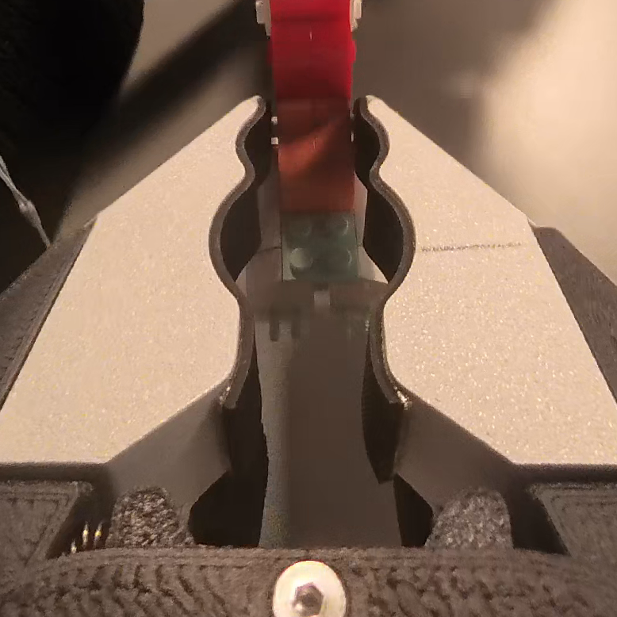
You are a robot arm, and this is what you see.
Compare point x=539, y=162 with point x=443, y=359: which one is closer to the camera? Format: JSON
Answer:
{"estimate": "point x=443, y=359"}
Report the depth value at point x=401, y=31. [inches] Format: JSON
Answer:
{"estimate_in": 9.1}
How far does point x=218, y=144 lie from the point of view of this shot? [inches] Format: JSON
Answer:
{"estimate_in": 4.4}
